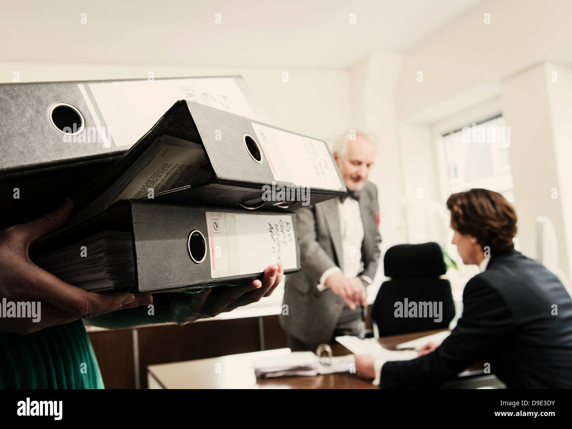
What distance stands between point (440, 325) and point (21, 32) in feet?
10.3

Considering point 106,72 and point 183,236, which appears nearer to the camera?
point 183,236

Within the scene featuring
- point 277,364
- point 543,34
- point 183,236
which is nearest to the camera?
point 183,236

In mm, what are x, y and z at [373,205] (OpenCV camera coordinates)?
(435, -42, 2156)

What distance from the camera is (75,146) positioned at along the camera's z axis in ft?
0.99

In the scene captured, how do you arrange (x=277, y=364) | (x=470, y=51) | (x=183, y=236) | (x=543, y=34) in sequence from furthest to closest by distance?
(x=470, y=51), (x=543, y=34), (x=277, y=364), (x=183, y=236)

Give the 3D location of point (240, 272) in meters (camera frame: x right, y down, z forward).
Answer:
(-0.04, 0.05, 0.37)

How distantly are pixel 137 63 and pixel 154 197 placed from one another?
3.56 m

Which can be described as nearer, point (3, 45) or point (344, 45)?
point (3, 45)

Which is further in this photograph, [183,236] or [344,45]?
[344,45]

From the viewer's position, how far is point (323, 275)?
1727 millimetres

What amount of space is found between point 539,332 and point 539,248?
0.80 meters

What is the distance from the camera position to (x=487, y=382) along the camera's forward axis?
130 cm

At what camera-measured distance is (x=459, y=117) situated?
3627 millimetres

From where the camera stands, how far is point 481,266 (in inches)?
57.2

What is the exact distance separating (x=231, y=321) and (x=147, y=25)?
216cm

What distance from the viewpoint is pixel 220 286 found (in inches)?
17.9

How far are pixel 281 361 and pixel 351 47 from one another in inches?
116

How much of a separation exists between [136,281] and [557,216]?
2881 millimetres

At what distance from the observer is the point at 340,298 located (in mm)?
1862

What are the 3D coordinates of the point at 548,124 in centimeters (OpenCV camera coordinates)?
(160, -55, 263)

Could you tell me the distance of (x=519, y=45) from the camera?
2.72m

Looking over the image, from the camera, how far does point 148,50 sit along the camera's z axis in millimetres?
3285
